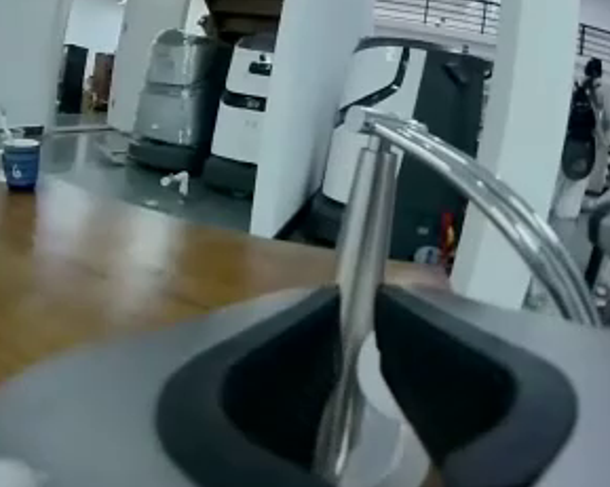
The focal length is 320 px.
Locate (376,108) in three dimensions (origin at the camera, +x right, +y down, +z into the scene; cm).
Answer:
(30.7, -56.9, 125.3)

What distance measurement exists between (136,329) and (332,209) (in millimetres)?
1186

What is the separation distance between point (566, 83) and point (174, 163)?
227.2cm

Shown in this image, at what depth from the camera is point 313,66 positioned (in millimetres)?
1290

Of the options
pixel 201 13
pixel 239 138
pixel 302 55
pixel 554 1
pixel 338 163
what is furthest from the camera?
pixel 201 13

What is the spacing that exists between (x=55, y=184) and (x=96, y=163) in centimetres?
186.7

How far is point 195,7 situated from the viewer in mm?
2608

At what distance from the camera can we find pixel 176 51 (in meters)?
1.903

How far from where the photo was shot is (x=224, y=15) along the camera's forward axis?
7.855 feet

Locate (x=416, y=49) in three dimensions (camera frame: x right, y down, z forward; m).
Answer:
(0.470, -0.797, 1.104)

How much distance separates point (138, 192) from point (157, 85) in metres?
0.844

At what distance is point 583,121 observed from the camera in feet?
6.304

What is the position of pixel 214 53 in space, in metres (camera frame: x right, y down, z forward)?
(-0.697, -1.302, 1.971)

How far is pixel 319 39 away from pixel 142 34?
2.645 meters

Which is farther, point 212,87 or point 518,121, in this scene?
point 212,87

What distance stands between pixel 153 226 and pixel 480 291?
93.8 cm

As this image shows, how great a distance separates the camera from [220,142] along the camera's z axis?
1915mm

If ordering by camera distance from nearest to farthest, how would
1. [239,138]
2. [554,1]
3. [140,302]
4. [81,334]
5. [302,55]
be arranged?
1. [81,334]
2. [140,302]
3. [554,1]
4. [302,55]
5. [239,138]

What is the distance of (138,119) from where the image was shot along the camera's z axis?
212.8 cm

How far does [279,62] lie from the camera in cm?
106.4

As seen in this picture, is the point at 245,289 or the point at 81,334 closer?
the point at 81,334

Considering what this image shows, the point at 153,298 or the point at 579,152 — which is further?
the point at 579,152

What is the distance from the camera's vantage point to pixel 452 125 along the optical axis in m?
1.154
